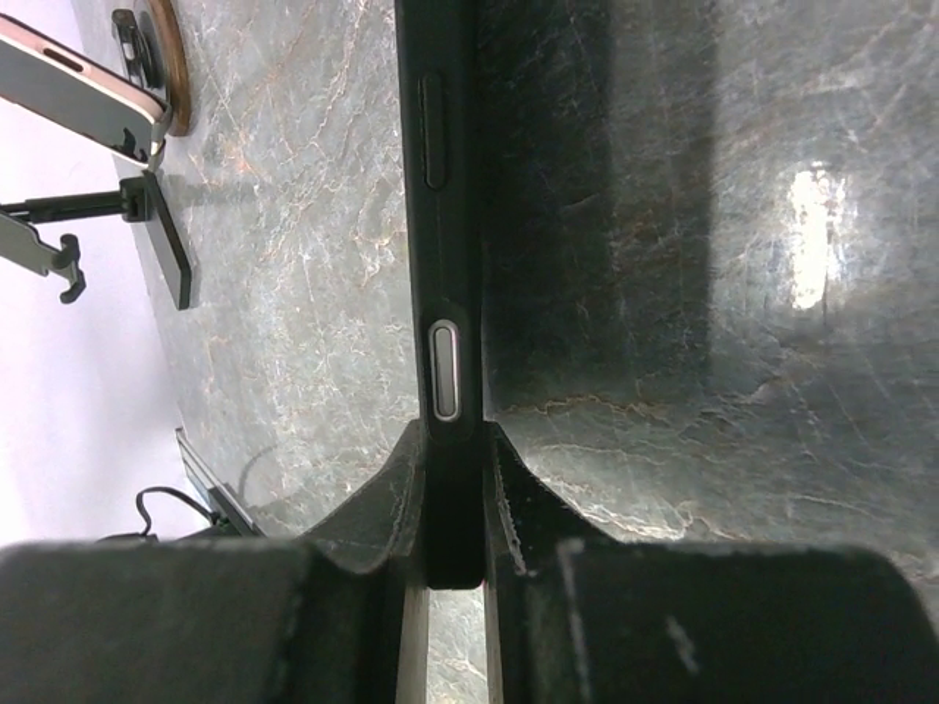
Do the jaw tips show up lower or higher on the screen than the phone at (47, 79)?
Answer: lower
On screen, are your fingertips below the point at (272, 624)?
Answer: no
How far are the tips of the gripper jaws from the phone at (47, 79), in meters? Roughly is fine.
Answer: 0.35
